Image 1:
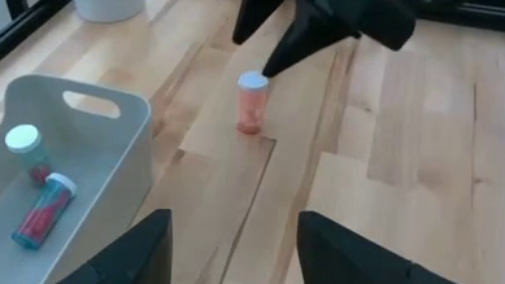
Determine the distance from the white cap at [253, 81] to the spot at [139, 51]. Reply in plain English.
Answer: I'd say 20.0 cm.
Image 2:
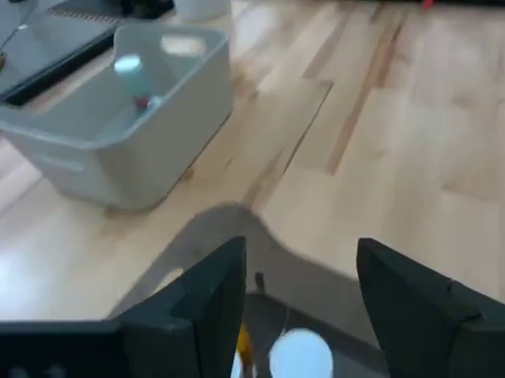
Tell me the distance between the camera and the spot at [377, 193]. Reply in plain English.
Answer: The depth is 28.3 cm.
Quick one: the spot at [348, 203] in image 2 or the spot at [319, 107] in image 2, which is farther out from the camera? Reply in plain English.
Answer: That's the spot at [319, 107] in image 2.
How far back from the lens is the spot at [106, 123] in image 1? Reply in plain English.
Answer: 36.1 cm, roughly.
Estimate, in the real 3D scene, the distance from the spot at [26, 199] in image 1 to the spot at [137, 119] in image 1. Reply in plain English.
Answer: Somewhere around 12.6 cm.
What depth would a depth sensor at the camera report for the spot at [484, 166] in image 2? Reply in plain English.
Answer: Close to 28.9 cm.
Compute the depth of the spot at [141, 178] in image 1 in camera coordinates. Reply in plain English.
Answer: Maybe 33.9 cm.
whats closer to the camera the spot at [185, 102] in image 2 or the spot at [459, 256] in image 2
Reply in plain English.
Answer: Closer: the spot at [459, 256] in image 2
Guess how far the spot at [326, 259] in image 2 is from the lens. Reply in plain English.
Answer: Around 24.7 cm.
